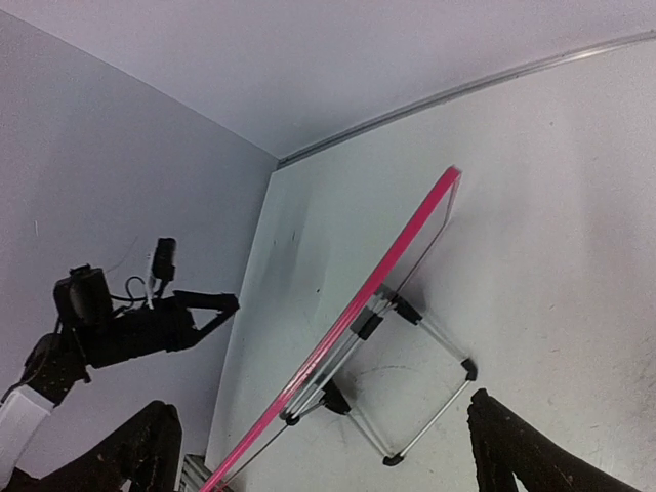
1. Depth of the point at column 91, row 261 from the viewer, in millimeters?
568 millimeters
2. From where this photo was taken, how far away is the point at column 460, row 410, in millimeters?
333 millimeters
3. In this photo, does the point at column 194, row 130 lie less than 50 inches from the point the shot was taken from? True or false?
true
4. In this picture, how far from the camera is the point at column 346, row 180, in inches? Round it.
25 inches
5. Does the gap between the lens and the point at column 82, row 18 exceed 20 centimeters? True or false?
true
